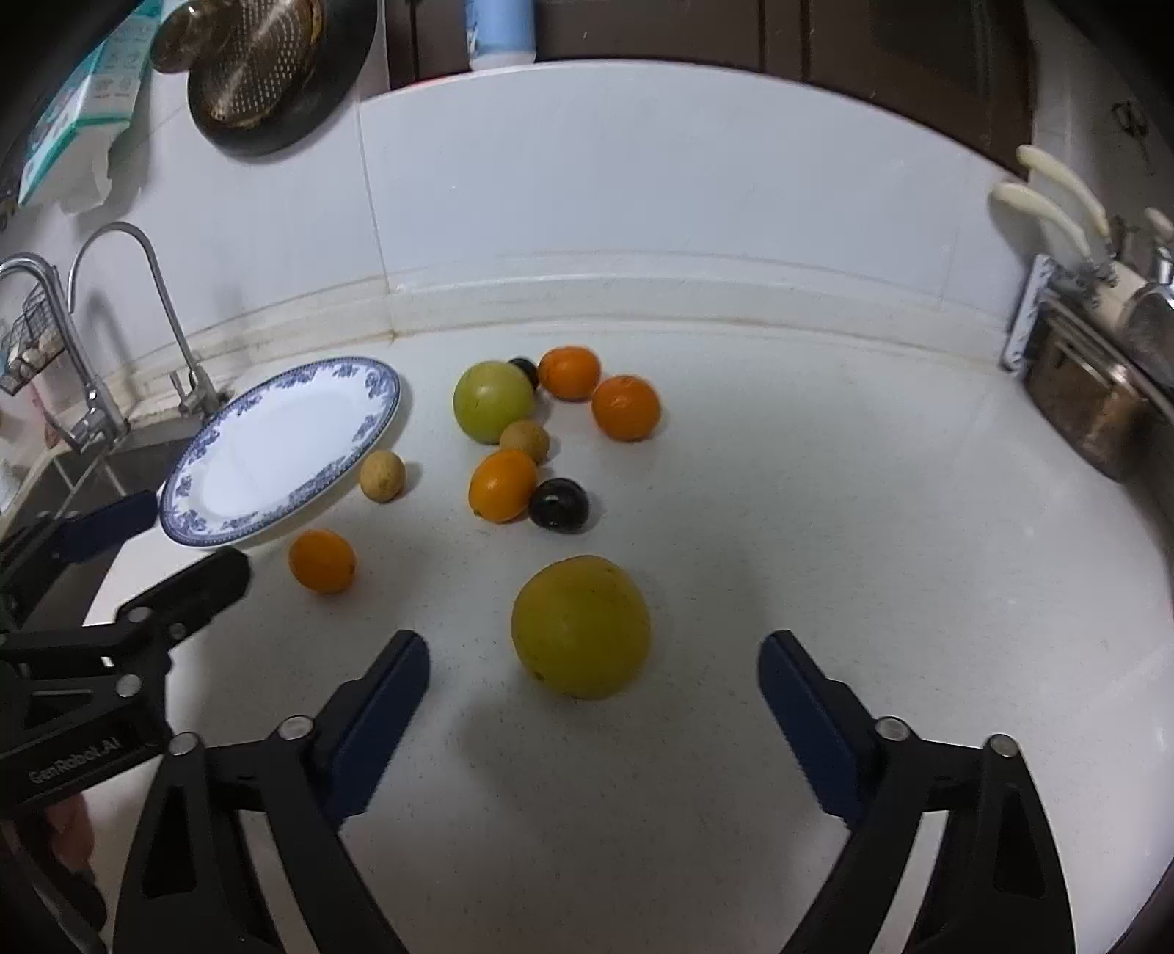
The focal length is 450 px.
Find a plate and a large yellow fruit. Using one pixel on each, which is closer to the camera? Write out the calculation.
Plate: at (279, 445), depth ≈ 27.8 cm
Large yellow fruit: at (580, 627), depth ≈ 13.7 cm
Comparison: 13.7 < 27.8
Closer to the camera: large yellow fruit
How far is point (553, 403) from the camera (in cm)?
29.7
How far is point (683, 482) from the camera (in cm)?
24.2
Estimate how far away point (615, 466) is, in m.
0.253
